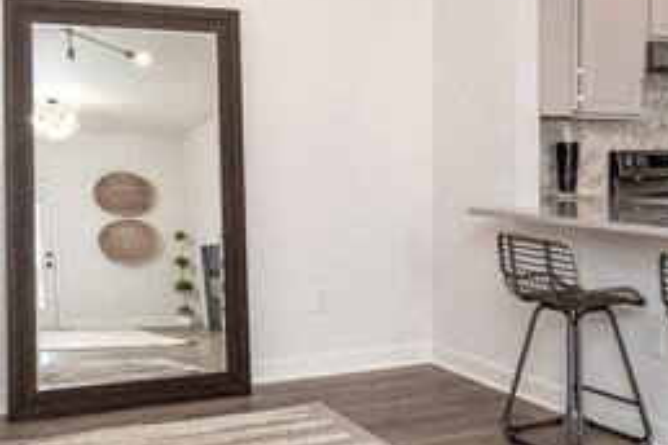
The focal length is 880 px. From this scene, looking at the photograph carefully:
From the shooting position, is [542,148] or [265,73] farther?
[542,148]

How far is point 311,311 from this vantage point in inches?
185

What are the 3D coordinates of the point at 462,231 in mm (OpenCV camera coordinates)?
(669, 39, 4819)

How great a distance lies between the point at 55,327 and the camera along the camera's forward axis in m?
3.93

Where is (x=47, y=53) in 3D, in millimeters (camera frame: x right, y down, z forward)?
(-1305, -772, 3869)

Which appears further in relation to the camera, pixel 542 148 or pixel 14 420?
pixel 542 148

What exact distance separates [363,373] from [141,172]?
1.62 m

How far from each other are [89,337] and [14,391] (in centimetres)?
40

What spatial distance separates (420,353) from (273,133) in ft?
4.94

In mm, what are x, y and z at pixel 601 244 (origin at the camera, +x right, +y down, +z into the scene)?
(1149, 86, 3994)

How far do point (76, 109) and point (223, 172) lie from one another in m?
0.79

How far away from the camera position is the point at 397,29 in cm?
484

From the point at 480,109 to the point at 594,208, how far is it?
2.42ft

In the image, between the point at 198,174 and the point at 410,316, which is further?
the point at 410,316

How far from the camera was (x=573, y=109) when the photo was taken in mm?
4840

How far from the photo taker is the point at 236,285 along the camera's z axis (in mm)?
4351

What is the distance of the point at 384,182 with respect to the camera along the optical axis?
487cm

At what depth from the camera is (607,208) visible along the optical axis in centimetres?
447

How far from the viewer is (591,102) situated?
4.89 metres

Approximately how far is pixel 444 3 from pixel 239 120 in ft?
4.50

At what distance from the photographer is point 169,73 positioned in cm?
417
